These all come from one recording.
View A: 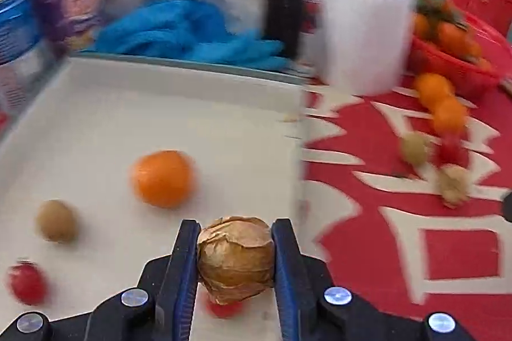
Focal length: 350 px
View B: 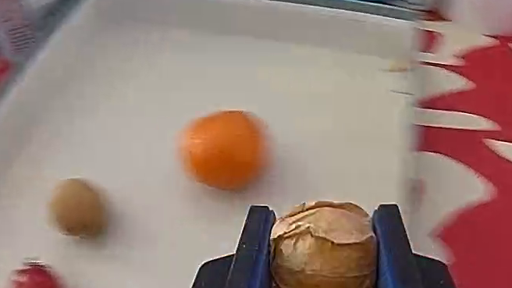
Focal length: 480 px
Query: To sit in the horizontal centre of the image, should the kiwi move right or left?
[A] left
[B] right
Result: B
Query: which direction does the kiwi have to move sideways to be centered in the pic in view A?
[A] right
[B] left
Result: A
